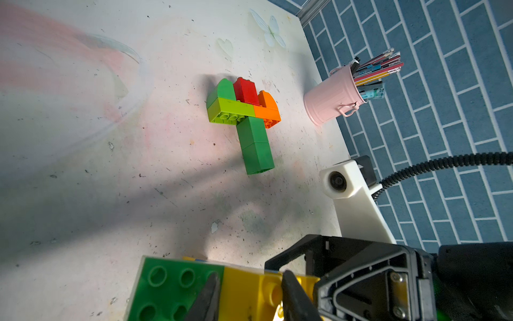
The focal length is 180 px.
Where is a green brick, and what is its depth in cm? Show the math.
Pixel: (252, 133)
Opposite edges: (238, 134), (265, 128)
Span in the image = sqrt((265 - 238)^2 + (134 - 128)^2) = 28 px
Physical span: about 4.4 cm
Depth = focal length * physical span / span in the image = 180 * 4.4 / 28 = 28.3 cm
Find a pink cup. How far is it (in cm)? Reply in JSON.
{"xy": [334, 98], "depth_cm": 41.8}
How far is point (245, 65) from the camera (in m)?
0.344
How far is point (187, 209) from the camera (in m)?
0.212
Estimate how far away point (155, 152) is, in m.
0.203
